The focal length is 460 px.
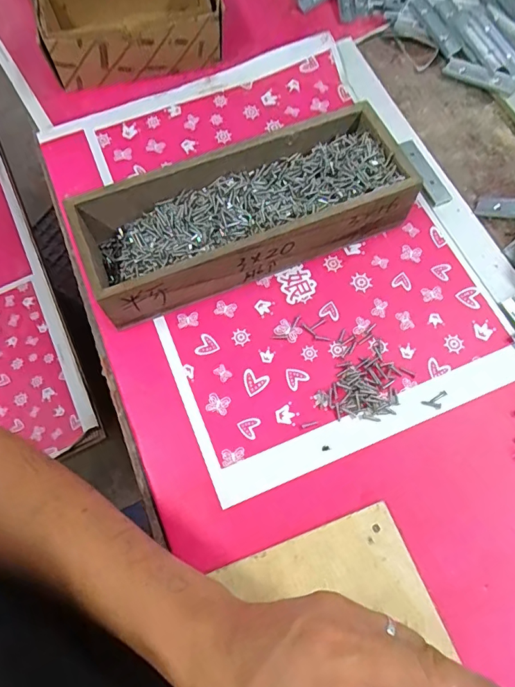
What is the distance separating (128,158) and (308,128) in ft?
0.621

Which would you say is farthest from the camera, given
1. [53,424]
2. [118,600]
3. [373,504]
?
[53,424]

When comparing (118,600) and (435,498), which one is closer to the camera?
(118,600)

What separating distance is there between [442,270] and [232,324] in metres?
0.199

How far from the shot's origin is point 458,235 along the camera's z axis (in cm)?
44.2

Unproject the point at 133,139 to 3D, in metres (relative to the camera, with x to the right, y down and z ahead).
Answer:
(-0.129, -0.214, 0.486)

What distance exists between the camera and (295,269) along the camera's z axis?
0.427 metres

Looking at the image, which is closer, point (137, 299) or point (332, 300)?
point (137, 299)

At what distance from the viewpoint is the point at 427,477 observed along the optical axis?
361 millimetres

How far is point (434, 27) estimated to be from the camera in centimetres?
51.8

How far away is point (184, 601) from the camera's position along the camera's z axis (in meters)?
0.248

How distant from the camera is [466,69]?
20.07 inches

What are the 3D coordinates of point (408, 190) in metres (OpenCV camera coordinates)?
(0.126, -0.128, 0.389)

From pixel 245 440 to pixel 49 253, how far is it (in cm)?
83.8

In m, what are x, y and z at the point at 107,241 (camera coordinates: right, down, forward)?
(-0.138, -0.094, 0.428)

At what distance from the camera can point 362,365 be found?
0.387m

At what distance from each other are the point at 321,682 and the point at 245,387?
0.718 ft

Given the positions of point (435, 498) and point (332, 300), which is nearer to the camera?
point (435, 498)

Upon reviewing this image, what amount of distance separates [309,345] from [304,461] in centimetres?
9.8

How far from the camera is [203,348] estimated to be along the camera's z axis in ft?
1.313

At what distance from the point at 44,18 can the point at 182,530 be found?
50.3 cm

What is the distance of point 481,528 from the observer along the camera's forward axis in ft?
1.141

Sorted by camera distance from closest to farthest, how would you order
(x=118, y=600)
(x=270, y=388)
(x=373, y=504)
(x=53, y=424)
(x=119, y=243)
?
(x=118, y=600) → (x=373, y=504) → (x=270, y=388) → (x=119, y=243) → (x=53, y=424)
